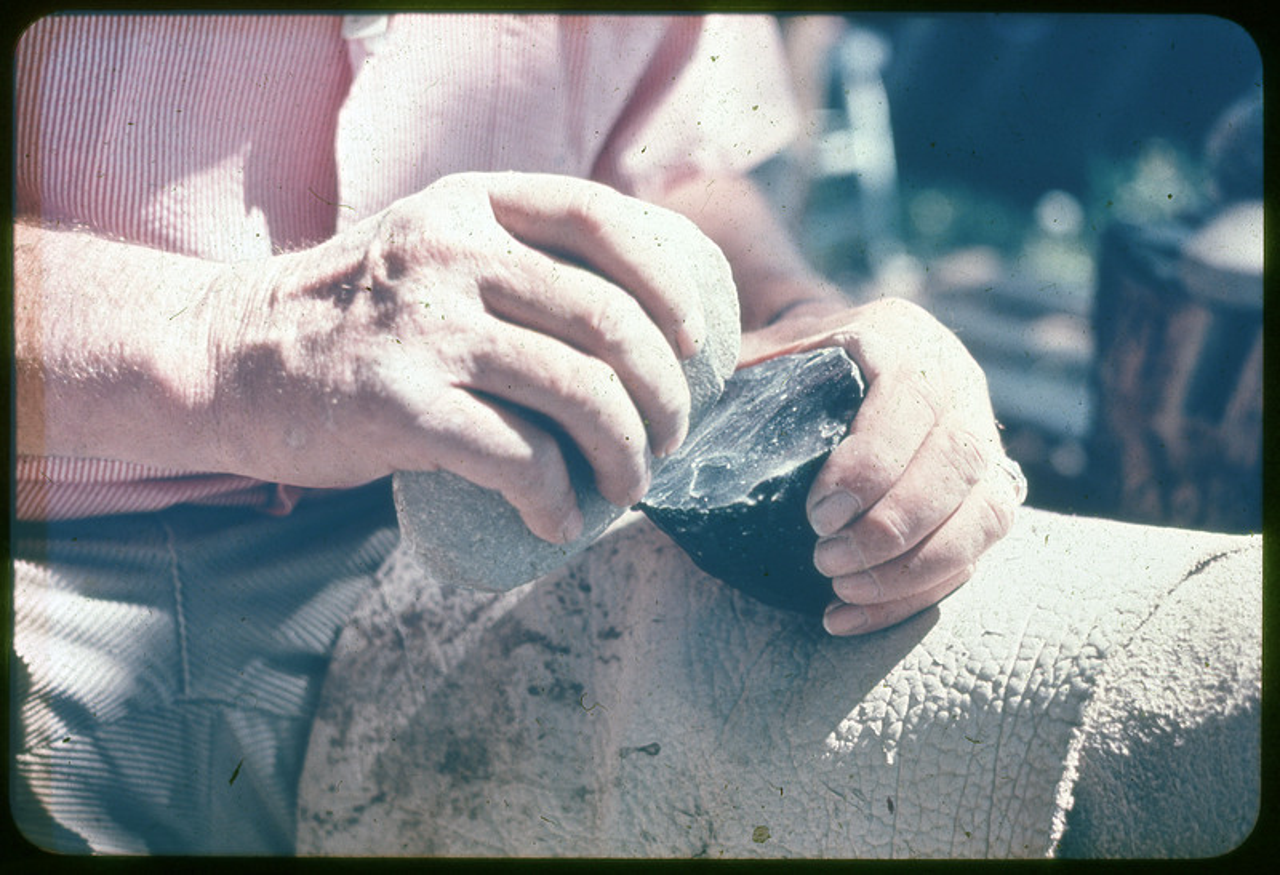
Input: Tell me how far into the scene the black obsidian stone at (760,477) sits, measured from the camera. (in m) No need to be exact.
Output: 0.33 metres
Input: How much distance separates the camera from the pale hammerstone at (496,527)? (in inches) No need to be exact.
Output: 13 inches
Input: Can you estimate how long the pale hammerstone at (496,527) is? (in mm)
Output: 119 millimetres
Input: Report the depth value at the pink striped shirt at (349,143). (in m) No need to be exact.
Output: 0.37 metres
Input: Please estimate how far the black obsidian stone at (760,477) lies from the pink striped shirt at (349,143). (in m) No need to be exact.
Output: 0.18 metres
